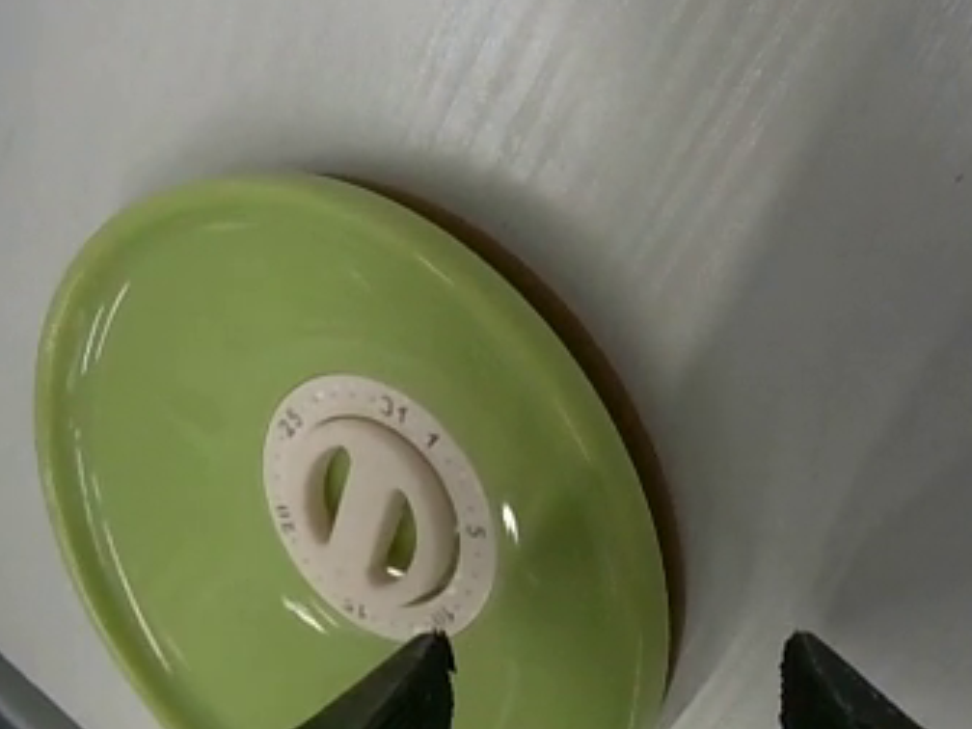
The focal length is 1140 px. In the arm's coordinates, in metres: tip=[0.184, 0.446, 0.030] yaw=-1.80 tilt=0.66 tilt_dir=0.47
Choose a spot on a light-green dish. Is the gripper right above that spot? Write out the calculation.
Light-green dish: pixel (218, 296)
Going straight down, the gripper lands at: (636, 624)
Error right in the image ≈ -0.069 m
Error up in the image ≈ 0.038 m
Image right, in the arm's axes = (cos(yaw), sin(yaw)) = (cos(-1.80), sin(-1.80)) = (-0.227, -0.974)
Image up, in the arm's axes = (-sin(yaw), cos(yaw)) = (0.974, -0.227)
Move = error right * image right + error up * image up = -0.069 * (-0.227, -0.974) + 0.038 * (0.974, -0.227) = (0.053, 0.059) m
New position = tip + move = (0.184, 0.446) + (0.053, 0.059) = (0.237, 0.505) m
Distance to move = sqrt(0.053^2 + 0.059^2) = 0.079 m
Lined up (within 0.02 m)? 0.079 >= 0.02, so no
